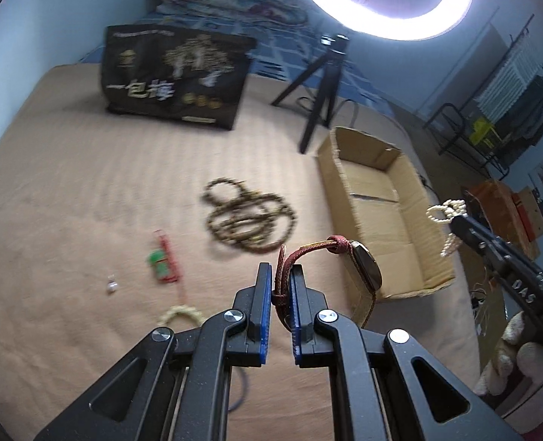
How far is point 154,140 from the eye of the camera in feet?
0.940

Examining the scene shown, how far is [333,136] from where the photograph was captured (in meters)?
0.310

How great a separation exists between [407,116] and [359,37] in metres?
0.822

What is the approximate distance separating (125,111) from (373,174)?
446mm

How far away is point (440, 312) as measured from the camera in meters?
0.298

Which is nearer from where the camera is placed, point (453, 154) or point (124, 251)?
point (124, 251)

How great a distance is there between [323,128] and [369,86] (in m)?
0.527

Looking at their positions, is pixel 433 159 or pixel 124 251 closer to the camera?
pixel 124 251

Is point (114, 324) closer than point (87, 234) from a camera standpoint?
Yes

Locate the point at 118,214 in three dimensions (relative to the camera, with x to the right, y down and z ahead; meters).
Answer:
(-0.174, -0.006, 0.224)

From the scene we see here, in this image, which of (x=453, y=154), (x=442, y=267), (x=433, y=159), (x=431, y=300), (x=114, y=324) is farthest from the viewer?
(x=453, y=154)

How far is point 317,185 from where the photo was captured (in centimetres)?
33.9

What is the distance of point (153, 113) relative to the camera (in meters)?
0.297

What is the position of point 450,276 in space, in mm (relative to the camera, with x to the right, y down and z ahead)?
(257, 84, 256)

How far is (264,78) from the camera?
1.516 ft

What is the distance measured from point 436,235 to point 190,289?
1.156 feet

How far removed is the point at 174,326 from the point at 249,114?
0.344 meters

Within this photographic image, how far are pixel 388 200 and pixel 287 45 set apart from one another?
2.369 ft

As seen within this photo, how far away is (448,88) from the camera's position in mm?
1394

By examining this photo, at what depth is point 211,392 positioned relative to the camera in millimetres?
46

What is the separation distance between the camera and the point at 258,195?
28.5cm

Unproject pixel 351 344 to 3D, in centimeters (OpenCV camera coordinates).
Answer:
(2.5, 4.0, 6.4)

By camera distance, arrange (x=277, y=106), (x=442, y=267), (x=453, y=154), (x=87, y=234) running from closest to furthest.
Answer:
(x=87, y=234) → (x=442, y=267) → (x=277, y=106) → (x=453, y=154)
